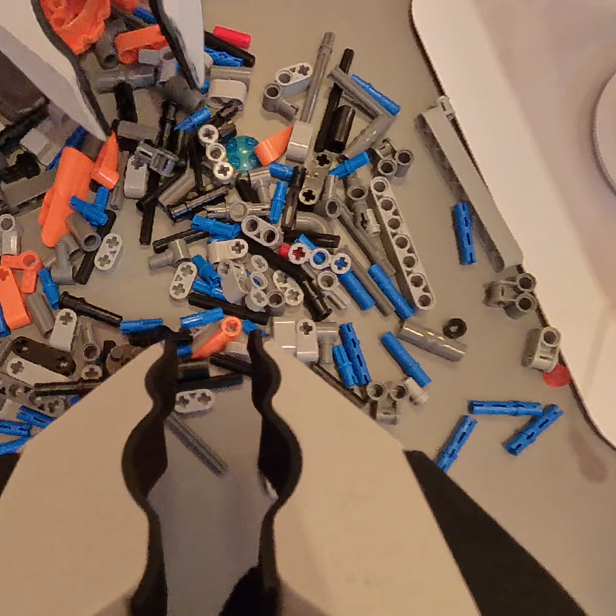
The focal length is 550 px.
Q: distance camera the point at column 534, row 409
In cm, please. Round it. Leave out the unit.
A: 21
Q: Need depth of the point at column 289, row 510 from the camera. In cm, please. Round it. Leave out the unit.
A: 8
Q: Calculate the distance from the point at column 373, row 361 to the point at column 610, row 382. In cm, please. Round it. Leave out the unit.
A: 8
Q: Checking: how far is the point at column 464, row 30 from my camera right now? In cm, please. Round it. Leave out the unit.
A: 26
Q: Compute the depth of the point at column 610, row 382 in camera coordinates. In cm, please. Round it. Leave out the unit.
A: 22
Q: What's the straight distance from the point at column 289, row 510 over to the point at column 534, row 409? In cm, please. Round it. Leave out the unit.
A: 15
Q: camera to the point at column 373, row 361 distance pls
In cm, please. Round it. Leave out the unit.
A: 21
